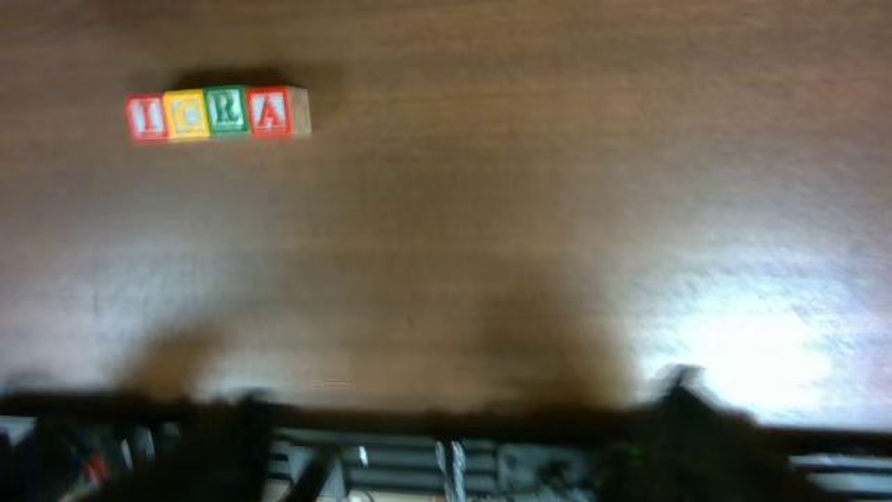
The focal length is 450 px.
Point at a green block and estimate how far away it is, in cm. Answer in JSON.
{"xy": [225, 98], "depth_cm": 29.4}
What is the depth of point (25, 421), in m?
0.424
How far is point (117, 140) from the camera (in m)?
0.347
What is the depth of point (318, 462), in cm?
38.0
